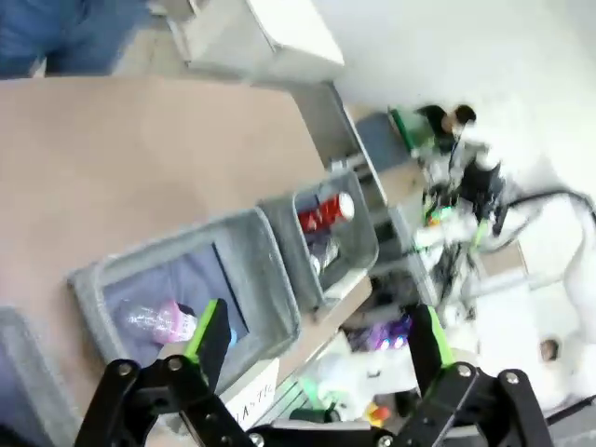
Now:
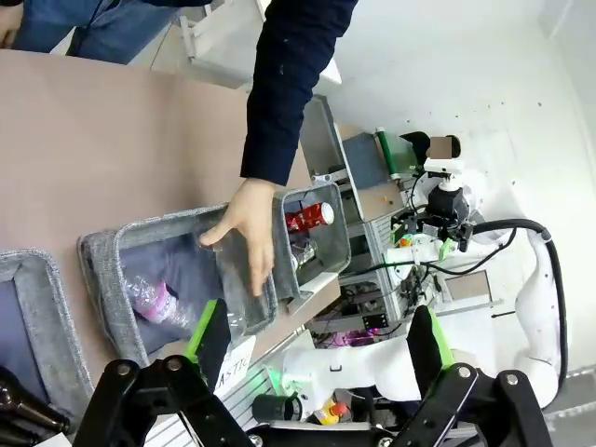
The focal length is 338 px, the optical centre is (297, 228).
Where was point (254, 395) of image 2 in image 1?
[290, 410]
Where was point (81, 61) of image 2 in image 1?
[53, 81]
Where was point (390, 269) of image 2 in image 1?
[422, 253]
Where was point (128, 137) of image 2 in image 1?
[109, 154]
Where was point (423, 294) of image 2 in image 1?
[458, 274]
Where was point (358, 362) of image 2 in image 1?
[396, 366]
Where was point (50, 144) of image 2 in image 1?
[22, 177]
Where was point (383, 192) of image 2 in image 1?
[404, 172]
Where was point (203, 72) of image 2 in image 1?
[202, 74]
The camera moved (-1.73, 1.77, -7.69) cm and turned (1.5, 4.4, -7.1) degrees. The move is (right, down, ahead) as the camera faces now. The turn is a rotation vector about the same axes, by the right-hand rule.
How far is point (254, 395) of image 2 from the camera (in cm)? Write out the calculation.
Same point in image 1: (290, 410)
Lens distortion: too large to triangulate
Depth by eye ≈ 79.7 cm
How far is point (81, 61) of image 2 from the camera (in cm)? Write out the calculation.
Same point in image 1: (53, 81)
Lens distortion: too large to triangulate
Depth by eye ≈ 43.7 cm
